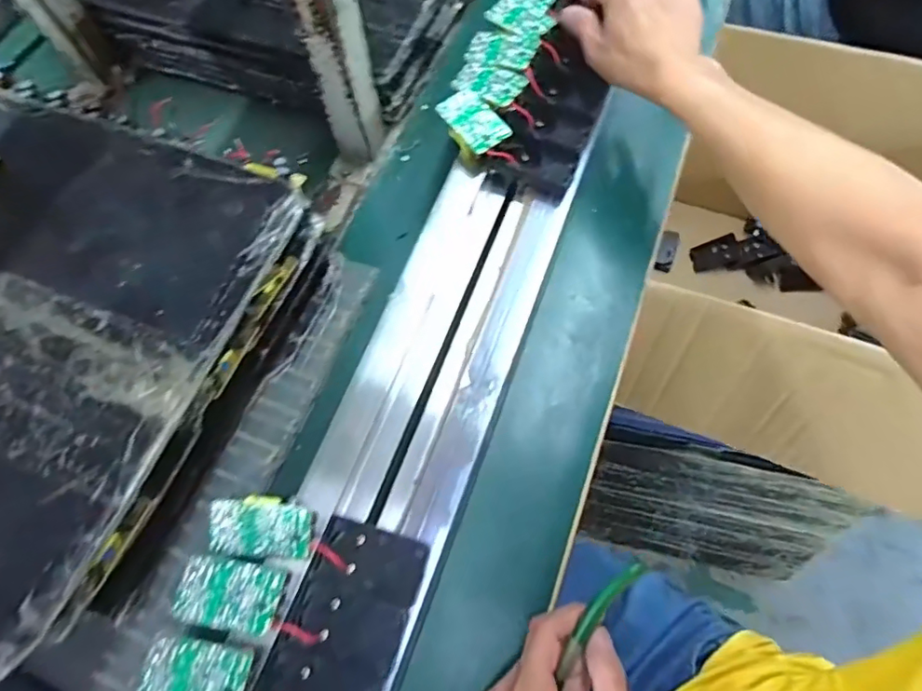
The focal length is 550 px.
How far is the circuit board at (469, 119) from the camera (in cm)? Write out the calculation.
Edges: (454, 93), (492, 148)
Real span ≈ 5.9 cm
Span in the image = √((492 - 454)² + (148 - 93)²) = 67 px
Distance from the camera = focal length × real span / span in the image = 550 × 5.9 / 67 = 48.4 cm
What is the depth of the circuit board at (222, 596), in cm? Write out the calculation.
Edges: (176, 585), (279, 606)
Real span ≈ 6.5 cm
Span in the image = √((279 - 176)² + (606 - 585)²) = 105 px
Distance from the camera = focal length × real span / span in the image = 550 × 6.5 / 105 = 34.0 cm
